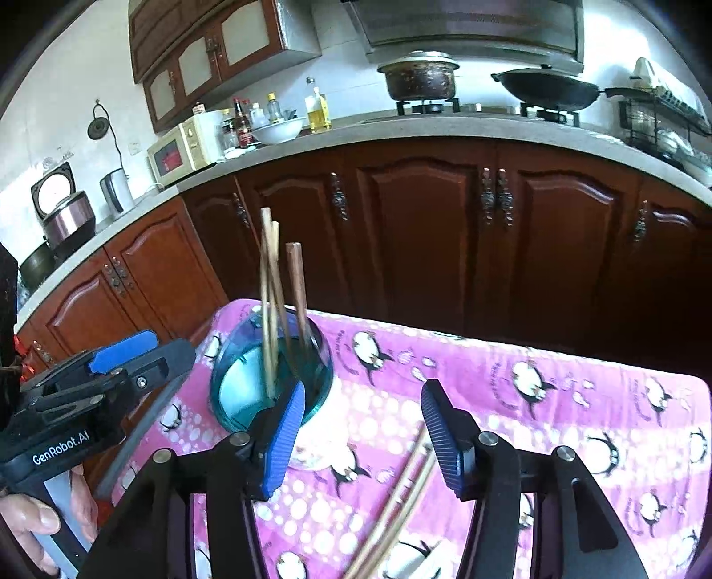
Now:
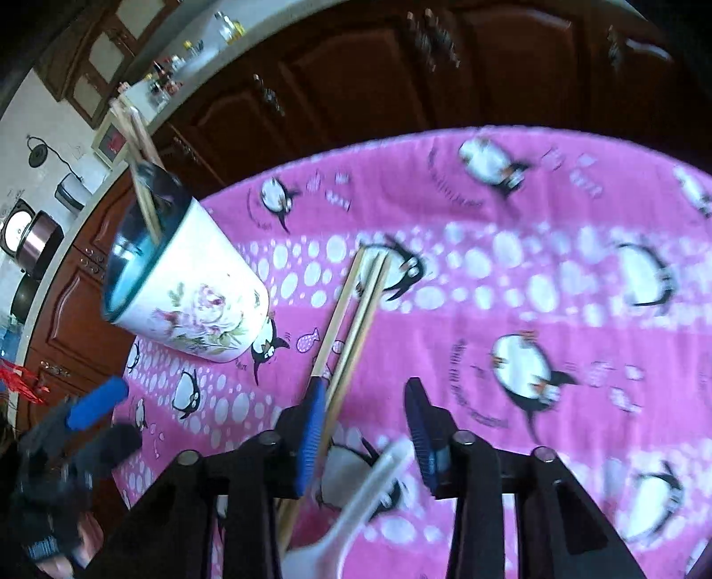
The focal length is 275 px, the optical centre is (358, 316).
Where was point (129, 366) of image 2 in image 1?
[166, 425]
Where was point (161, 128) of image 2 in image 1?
[225, 177]
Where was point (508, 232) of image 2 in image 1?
[525, 427]
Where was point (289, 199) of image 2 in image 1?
[381, 360]
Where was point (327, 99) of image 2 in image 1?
[389, 222]
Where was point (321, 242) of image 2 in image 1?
[399, 402]
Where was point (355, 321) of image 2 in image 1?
[423, 469]
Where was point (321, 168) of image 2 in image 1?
[414, 347]
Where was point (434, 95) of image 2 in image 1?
[480, 248]
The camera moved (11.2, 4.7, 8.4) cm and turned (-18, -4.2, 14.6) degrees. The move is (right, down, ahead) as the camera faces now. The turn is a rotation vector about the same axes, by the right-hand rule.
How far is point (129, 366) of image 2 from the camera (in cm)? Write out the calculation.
Same point in image 1: (166, 425)
Lens distortion: too large to triangulate
Estimated depth: about 30.4 cm
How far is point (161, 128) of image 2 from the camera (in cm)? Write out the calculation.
Same point in image 1: (225, 177)
Lens distortion: too large to triangulate
Estimated depth: about 57.2 cm
